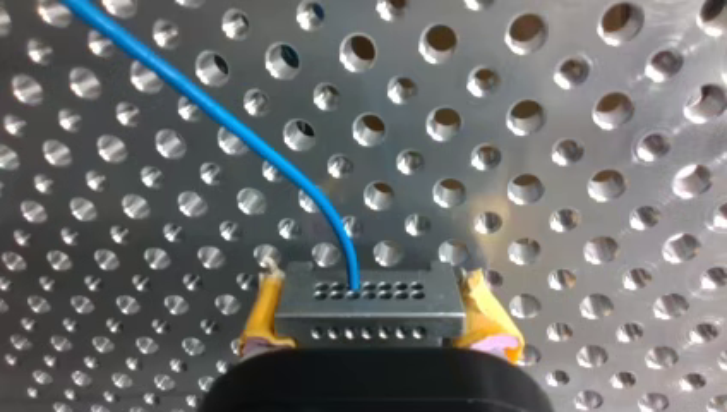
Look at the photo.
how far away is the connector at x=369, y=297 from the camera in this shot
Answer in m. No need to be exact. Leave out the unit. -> 0.13
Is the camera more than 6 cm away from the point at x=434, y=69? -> Yep.
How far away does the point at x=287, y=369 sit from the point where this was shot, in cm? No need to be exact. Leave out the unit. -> 9
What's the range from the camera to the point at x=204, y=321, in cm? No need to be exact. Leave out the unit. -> 19
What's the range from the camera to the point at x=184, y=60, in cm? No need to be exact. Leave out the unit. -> 14
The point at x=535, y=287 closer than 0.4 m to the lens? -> Yep.
